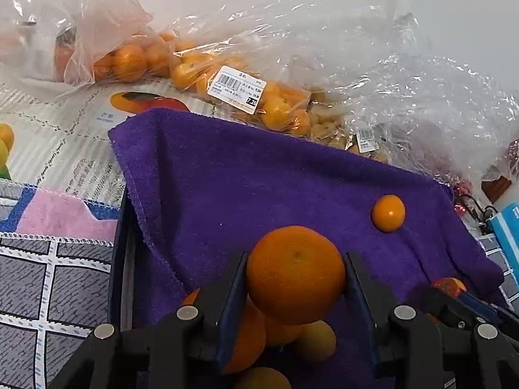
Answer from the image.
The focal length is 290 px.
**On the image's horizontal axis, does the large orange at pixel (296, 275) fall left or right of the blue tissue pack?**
Left

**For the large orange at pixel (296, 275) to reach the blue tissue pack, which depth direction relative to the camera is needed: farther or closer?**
Farther

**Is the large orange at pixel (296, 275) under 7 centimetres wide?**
Yep

